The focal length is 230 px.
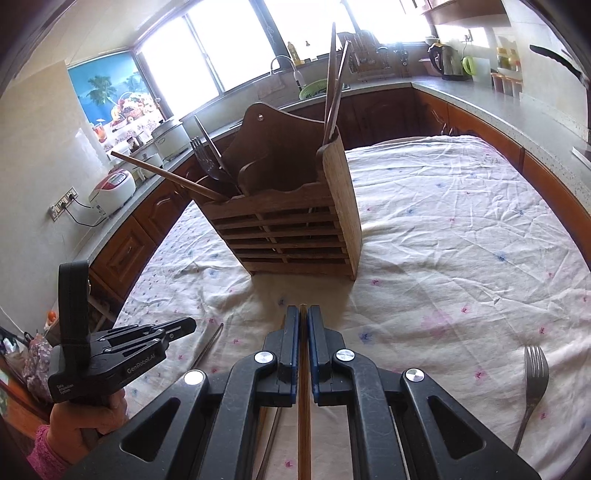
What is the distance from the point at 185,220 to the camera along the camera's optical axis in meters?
0.53

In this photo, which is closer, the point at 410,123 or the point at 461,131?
the point at 461,131

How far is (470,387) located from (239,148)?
316 millimetres

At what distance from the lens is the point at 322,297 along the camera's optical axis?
9.20 inches

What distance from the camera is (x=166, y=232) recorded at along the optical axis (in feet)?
3.71

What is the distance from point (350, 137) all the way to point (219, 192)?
1184mm

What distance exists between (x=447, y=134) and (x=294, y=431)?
996 millimetres

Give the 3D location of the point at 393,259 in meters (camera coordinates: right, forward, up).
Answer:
(0.101, 0.233, -0.006)

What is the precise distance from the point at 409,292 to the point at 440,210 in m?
0.13

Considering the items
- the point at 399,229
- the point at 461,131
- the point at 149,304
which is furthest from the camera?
the point at 461,131

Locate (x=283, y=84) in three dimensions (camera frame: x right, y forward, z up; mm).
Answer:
(-131, 1406, 1316)

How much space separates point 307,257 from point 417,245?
12.5 centimetres

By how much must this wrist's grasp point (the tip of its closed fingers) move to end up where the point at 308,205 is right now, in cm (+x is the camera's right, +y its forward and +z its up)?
(0.6, 5.0, 7.5)

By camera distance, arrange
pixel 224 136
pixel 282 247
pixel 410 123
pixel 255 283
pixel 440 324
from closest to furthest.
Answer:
pixel 440 324, pixel 282 247, pixel 255 283, pixel 410 123, pixel 224 136

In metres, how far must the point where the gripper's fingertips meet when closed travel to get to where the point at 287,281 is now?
0.14

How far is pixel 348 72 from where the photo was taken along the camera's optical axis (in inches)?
45.91

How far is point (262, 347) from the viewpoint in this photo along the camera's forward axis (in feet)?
0.70

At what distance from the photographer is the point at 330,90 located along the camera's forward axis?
14.8 centimetres

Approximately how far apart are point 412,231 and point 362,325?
132 millimetres

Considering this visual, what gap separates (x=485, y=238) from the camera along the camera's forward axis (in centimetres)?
19.8

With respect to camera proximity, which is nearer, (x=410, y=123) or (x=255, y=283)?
(x=255, y=283)

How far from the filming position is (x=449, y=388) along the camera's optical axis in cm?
12.5

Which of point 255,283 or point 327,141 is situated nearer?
point 327,141

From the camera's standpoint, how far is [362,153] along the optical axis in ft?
1.41

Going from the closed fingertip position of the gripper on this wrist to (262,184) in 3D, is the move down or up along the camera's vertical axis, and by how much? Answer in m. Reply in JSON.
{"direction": "up", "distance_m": 0.098}

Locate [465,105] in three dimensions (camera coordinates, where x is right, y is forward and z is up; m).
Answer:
(0.488, 0.427, 0.439)

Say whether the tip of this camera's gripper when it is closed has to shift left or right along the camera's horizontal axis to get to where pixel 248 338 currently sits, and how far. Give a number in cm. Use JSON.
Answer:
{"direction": "left", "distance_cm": 5.7}
